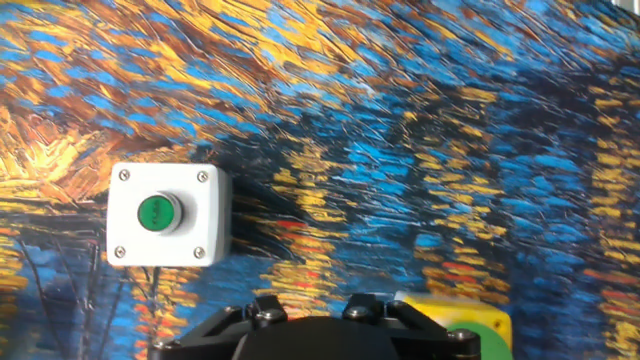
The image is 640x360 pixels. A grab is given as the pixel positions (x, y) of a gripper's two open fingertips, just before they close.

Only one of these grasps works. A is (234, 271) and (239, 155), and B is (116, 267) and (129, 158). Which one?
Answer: B

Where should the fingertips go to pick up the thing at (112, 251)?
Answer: [[104, 213], [230, 213]]

